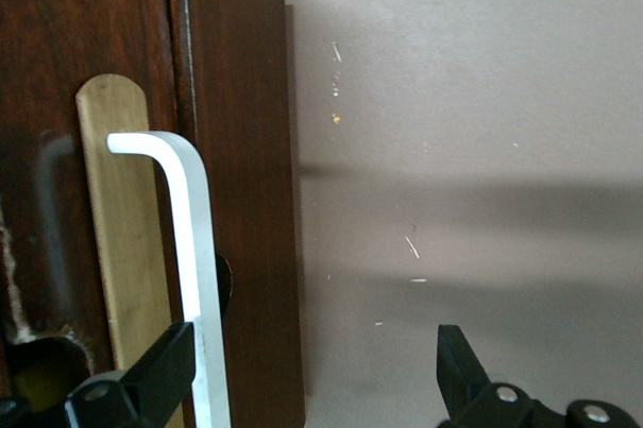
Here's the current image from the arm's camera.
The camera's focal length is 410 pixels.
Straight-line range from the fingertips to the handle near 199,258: 5.6 cm.
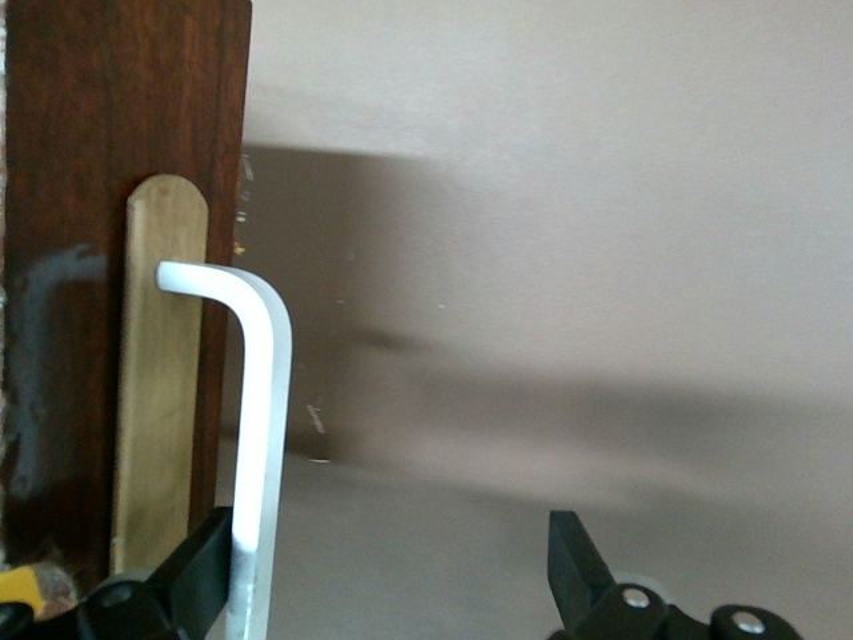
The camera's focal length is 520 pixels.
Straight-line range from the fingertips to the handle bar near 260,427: 6.1 cm.
